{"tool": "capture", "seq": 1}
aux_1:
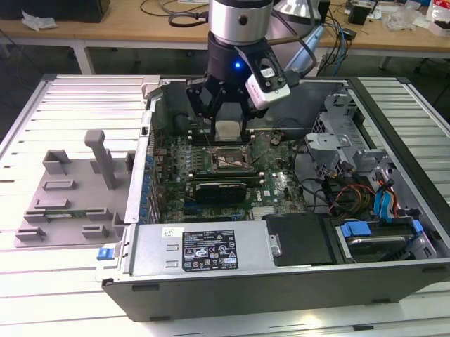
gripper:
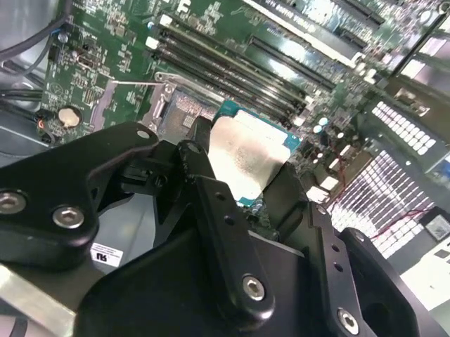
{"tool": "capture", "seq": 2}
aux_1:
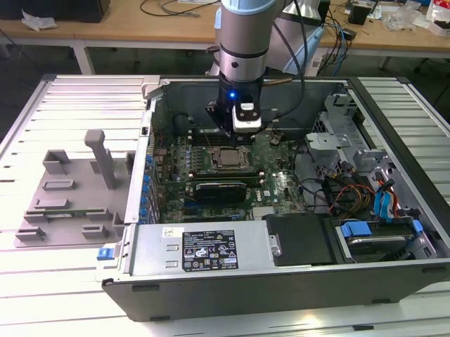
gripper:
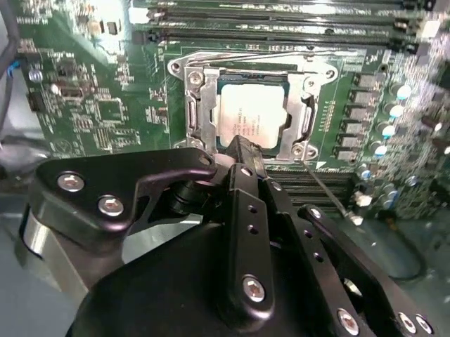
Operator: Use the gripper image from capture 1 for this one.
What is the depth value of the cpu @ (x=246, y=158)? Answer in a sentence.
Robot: The distance from the camera to the cpu @ (x=246, y=158) is 14.4 centimeters.
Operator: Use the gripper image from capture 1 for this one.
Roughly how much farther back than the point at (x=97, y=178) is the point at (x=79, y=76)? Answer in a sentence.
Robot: The point at (x=79, y=76) sits deeper in the scene than the point at (x=97, y=178), by 18.1 centimeters.
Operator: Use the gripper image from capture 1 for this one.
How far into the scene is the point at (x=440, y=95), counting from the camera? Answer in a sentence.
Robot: The distance from the camera to the point at (x=440, y=95) is 20.3 centimeters.
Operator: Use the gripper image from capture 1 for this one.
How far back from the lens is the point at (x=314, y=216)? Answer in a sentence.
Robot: Relative to the camera, the point at (x=314, y=216) sits at a depth of 11.1 centimeters.
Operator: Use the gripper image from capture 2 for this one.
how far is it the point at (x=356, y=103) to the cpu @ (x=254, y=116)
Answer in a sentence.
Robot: In the real scene, the point at (x=356, y=103) and the cpu @ (x=254, y=116) are separated by 6.7 centimeters, point to point.
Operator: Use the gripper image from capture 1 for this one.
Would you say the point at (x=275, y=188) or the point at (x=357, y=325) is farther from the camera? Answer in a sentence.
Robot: Seen from the camera, of the point at (x=275, y=188) and the point at (x=357, y=325) the further one is the point at (x=275, y=188).
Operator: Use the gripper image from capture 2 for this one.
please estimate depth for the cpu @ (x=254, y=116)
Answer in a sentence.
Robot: The cpu @ (x=254, y=116) has a depth from the camera of 17.9 centimeters.
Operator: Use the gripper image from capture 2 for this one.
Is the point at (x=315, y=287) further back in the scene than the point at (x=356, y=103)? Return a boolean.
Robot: false
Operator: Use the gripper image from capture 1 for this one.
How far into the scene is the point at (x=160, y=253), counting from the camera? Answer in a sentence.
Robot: From where the picture was taken, the point at (x=160, y=253) is about 6.8 centimeters away.
